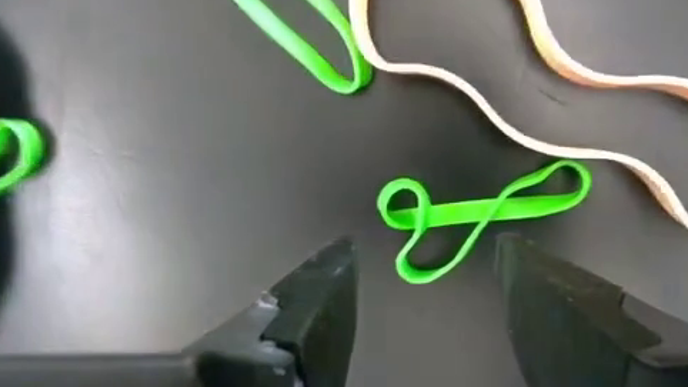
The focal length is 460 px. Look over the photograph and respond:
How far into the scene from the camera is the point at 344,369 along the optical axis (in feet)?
0.293

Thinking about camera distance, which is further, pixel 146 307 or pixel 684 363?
pixel 146 307

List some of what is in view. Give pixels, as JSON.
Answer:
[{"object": "green band", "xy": [480, 216]}]

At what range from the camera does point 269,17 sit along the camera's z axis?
0.136 metres

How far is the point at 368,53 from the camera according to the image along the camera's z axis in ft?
0.402

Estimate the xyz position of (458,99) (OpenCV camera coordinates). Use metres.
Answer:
(0.032, -0.026, 0.128)

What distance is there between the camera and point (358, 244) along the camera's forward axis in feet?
0.465

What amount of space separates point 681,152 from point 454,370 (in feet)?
0.290

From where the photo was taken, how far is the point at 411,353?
14.3cm

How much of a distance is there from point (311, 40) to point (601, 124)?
3.32 inches

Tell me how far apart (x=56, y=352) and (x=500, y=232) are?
0.529 ft

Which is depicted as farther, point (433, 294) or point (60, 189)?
point (60, 189)

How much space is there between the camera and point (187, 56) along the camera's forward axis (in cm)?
14.7

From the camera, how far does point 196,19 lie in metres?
0.144

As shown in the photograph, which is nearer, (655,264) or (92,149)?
(655,264)

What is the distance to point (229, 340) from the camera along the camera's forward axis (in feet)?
0.207

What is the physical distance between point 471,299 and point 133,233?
11.2cm

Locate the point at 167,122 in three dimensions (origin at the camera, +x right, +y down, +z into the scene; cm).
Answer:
(-5.5, -2.3, 15.2)
